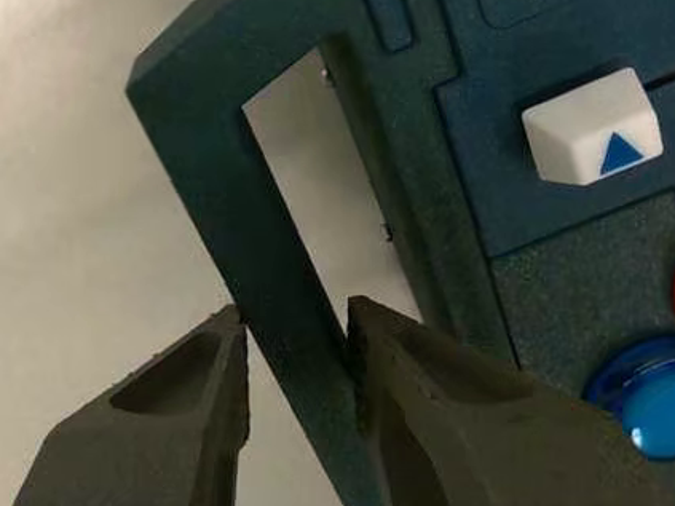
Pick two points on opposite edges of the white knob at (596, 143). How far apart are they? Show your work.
True size ≈ 1.6 cm
Edge pixels: (574, 87), (610, 176)
Size in pixels = √((610 − 574)² + (176 − 87)²) = 96 px
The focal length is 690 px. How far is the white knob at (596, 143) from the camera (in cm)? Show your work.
Depth = focal length × true size / size in pixels = 690 × 1.6 / 96 = 11.5 cm
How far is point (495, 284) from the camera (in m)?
0.136
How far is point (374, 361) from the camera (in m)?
0.113
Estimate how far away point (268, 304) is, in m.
0.129
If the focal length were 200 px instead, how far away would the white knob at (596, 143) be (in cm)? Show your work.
Depth = focal length × true size / size in pixels = 200 × 1.6 / 96 = 3.3 cm
